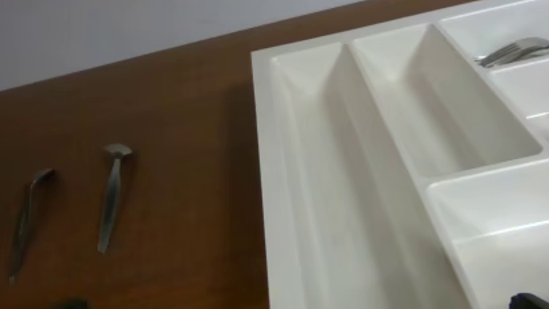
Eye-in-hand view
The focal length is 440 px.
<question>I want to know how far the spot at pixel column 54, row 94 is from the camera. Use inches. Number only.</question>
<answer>22.9</answer>
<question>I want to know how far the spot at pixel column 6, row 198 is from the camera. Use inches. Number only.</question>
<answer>16.6</answer>
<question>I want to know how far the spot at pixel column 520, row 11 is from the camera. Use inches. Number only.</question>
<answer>15.7</answer>
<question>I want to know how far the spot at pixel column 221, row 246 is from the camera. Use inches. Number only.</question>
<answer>12.3</answer>
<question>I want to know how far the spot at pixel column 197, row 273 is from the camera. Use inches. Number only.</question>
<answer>11.8</answer>
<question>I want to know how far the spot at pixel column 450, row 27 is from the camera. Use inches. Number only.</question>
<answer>15.9</answer>
